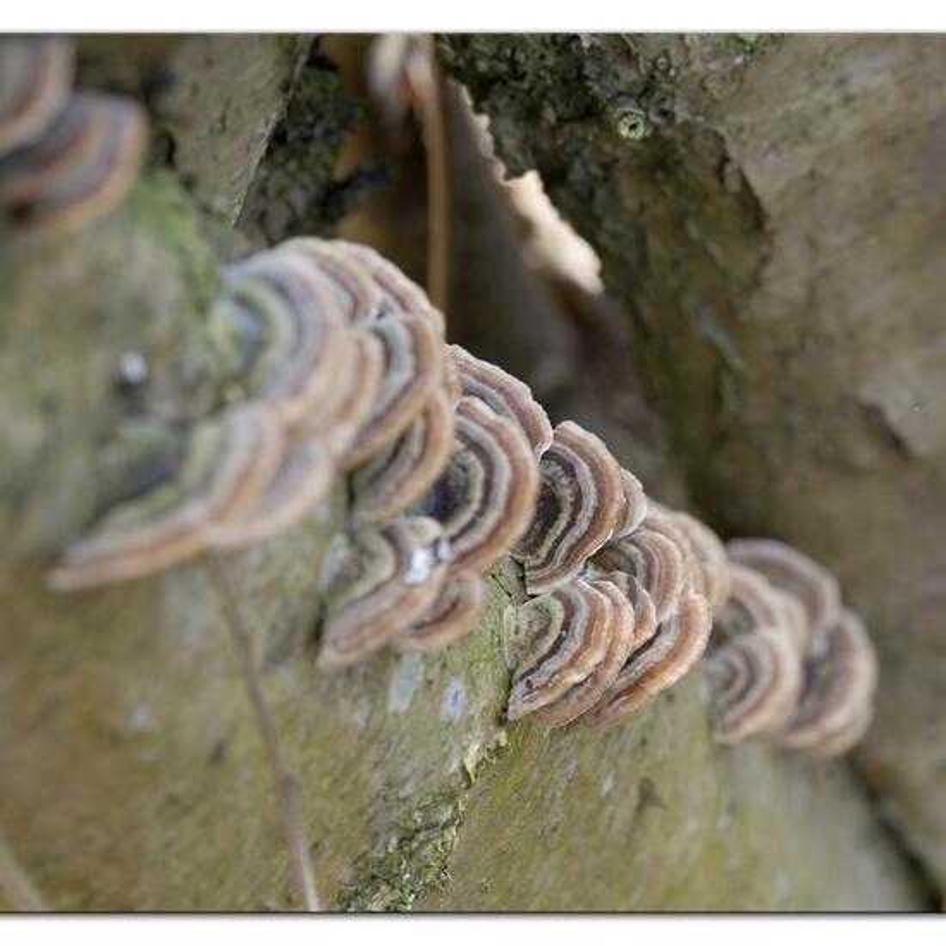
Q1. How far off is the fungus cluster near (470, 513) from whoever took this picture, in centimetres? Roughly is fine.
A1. 34 centimetres

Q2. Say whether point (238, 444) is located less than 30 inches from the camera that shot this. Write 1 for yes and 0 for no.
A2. 1

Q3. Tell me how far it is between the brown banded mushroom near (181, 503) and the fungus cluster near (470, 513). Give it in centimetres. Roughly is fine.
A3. 6 centimetres

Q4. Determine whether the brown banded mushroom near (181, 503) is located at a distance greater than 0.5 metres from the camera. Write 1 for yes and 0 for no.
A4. 0

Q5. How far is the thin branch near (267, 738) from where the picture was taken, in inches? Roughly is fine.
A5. 13 inches

